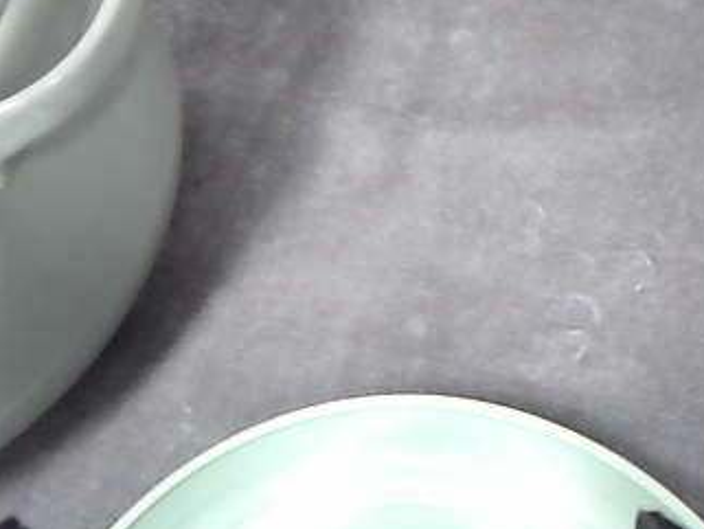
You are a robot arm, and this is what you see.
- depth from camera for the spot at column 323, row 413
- Approximately 27.1 cm.
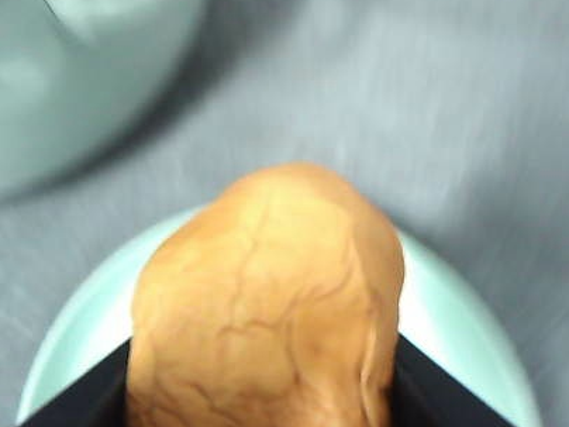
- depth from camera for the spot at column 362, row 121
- Approximately 29.6 cm.
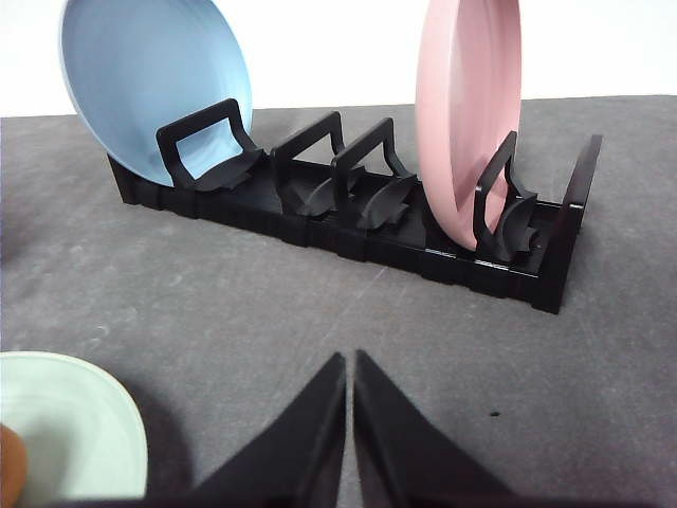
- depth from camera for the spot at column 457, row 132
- Approximately 35.0 cm.
